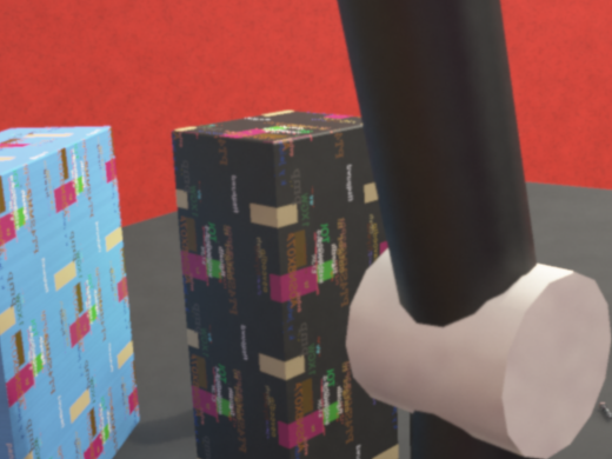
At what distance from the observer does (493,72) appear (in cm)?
28.6

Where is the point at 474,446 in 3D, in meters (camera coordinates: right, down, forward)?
(0.058, 0.074, 0.328)

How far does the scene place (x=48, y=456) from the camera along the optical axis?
49.2 centimetres

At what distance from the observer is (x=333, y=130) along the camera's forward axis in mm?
428

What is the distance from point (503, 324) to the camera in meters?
0.302

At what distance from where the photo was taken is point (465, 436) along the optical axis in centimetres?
32.7

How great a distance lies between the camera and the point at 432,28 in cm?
27.4

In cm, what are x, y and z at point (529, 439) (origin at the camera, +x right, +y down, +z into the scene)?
(7.3, 6.9, 31.2)

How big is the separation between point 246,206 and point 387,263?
0.095m

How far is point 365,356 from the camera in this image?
34.2 centimetres

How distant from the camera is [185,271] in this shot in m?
0.464

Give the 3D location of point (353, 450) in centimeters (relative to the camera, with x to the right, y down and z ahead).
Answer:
(2.3, 10.8, 46.9)

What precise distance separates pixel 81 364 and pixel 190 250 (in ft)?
0.403

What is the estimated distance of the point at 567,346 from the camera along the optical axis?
32.0 cm
